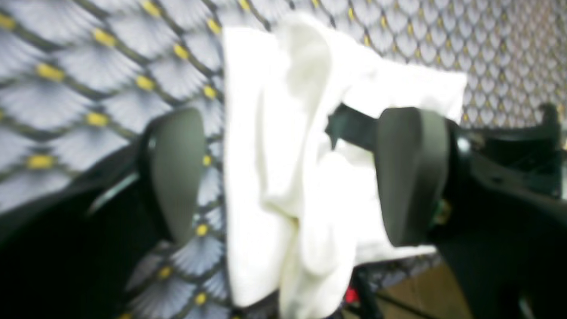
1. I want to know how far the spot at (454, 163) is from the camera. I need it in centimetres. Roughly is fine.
7 centimetres
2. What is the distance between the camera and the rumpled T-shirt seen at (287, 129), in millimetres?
197 millimetres
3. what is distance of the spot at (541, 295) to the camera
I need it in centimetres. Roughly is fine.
6 centimetres
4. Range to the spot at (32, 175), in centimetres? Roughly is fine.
14 centimetres
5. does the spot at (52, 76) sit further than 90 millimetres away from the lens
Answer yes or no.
Yes
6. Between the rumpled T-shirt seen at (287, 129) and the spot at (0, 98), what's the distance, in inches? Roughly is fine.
5 inches
